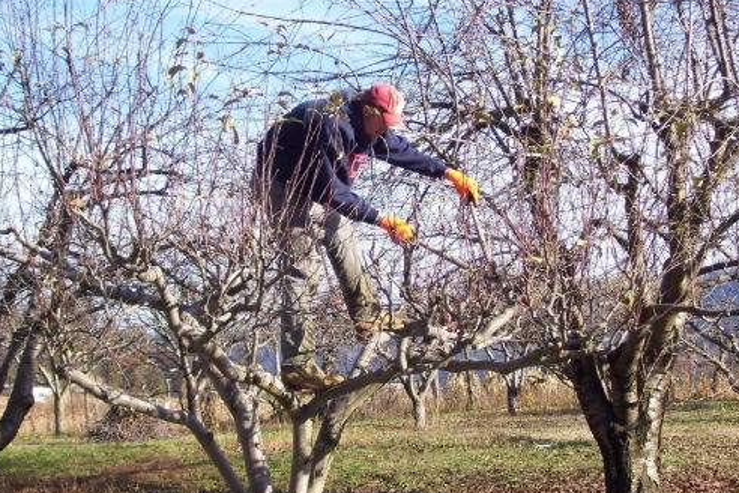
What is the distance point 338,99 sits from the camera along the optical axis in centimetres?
425

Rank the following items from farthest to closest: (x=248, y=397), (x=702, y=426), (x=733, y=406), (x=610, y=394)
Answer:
1. (x=733, y=406)
2. (x=702, y=426)
3. (x=610, y=394)
4. (x=248, y=397)

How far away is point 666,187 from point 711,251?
91 centimetres

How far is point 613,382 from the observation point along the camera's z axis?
7647mm

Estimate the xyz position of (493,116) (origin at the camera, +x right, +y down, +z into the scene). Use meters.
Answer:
(0.75, -0.79, 5.80)

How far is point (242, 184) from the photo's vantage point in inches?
179

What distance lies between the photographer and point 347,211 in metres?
4.28

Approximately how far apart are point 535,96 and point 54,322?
2.76 m

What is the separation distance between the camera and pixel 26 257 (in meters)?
4.46

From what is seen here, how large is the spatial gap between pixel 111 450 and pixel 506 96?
11.4 meters

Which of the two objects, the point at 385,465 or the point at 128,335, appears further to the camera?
the point at 385,465

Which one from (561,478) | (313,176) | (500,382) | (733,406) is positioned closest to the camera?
(313,176)

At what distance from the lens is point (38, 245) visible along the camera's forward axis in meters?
4.72

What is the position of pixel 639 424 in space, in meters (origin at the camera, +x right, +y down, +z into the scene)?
(2.17, 1.43, 7.75)

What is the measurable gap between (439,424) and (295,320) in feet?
54.7

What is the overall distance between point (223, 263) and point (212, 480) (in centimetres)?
691

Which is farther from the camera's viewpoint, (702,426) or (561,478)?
(702,426)

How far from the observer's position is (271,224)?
14.3 feet

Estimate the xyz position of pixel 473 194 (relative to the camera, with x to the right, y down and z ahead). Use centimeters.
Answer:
(49, -24, 449)

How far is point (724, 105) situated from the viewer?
5794 mm

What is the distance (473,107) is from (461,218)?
136 centimetres

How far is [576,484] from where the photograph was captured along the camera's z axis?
9479 millimetres

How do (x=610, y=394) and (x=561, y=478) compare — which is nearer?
(x=610, y=394)
